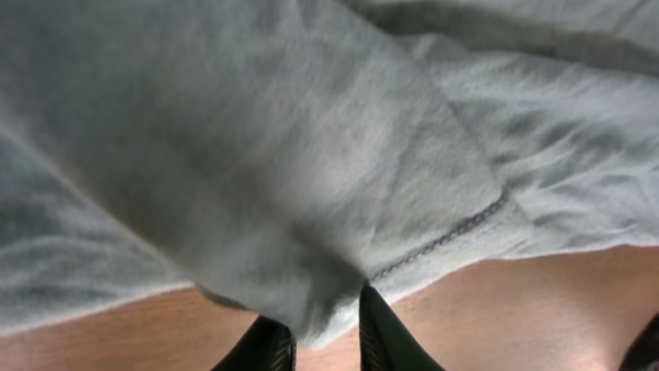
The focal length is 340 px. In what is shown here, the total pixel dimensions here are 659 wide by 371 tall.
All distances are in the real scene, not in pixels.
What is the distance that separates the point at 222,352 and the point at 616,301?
0.332 meters

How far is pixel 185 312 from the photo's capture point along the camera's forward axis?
103 mm

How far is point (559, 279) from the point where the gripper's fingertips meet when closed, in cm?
19.5

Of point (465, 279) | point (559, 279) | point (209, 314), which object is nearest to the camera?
point (209, 314)

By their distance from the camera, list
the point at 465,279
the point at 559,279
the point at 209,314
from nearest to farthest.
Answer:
the point at 209,314 < the point at 465,279 < the point at 559,279

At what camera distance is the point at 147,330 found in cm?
10.2

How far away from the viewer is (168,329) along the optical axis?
0.105 m

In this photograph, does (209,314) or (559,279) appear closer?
(209,314)

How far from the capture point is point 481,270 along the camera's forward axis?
0.170 metres

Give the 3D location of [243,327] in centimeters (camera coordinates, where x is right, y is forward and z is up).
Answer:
(-3.1, 11.8, -5.0)

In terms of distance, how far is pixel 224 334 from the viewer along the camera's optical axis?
0.117m

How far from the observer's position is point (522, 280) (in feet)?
0.640

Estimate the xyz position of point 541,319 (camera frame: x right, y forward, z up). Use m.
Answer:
(0.151, 0.238, -0.096)

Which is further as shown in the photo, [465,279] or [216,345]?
[465,279]

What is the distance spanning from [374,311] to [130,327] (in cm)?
7.3

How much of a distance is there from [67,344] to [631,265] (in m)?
0.348

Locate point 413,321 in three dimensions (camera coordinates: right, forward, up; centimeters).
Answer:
(4.2, 16.8, -6.8)

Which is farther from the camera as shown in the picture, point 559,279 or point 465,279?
point 559,279

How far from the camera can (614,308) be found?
293 millimetres

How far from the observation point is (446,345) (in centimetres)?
19.6

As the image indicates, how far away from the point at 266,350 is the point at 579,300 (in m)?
0.278

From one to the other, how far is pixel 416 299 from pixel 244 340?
113 mm

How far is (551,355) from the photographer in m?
0.287

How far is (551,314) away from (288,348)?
0.237m

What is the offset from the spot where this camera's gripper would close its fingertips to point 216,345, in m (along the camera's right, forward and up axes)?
(-0.039, 0.023, -0.023)

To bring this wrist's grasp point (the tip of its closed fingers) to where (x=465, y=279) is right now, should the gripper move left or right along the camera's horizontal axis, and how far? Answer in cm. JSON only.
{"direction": "right", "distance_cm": 7.0}
